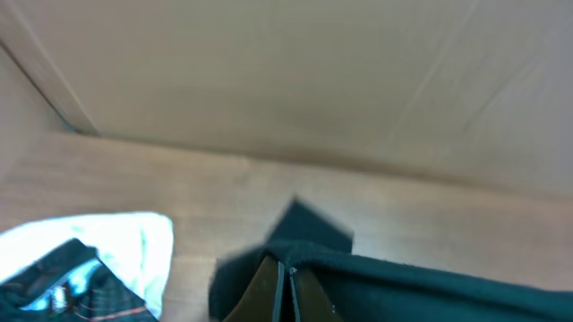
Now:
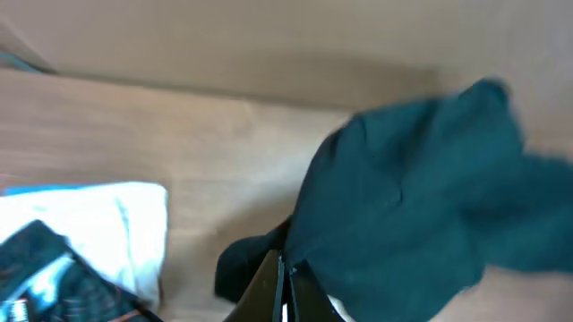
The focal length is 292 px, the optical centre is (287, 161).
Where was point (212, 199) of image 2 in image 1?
[212, 233]
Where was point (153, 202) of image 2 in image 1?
[163, 229]
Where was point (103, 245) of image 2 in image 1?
[124, 256]
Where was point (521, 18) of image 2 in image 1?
[431, 92]
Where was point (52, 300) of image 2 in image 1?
[83, 289]
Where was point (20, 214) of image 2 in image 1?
[61, 233]
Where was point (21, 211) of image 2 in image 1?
[62, 231]
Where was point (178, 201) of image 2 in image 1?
[184, 234]
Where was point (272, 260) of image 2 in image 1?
on the gripper
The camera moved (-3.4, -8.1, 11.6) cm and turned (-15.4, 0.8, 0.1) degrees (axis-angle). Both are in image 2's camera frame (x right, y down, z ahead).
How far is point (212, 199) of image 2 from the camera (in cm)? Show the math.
Same point in image 1: (212, 233)
Lens distortion: small
With the camera's turn undone = (212, 233) rotated by (15.4, -0.8, -0.1) degrees = (210, 153)
Shift in y = 153 - 199 = -46 px
Pixels from centre = 153 - 161 = -8 px
Depth = (focal length * move down - pixels from centre * move ahead) / shift = (292 * (-8.1) - (-8) * 11.6) / (-46) = (-2365.2 - (-92.8)) / (-46) = -2272.4 / (-46) = 49.4 cm
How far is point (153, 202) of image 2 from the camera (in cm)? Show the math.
Same point in image 1: (163, 229)
Lens distortion: small
With the camera's turn undone = (163, 229) rotated by (15.4, -0.8, -0.1) degrees = (161, 150)
Shift in y = 150 - 202 = -52 px
Pixels from centre = 150 - 161 = -11 px
Depth = (focal length * move down - pixels from centre * move ahead) / shift = (292 * (-8.1) - (-11) * 11.6) / (-52) = (-2365.2 - (-127.6)) / (-52) = -2237.6 / (-52) = 43.0 cm
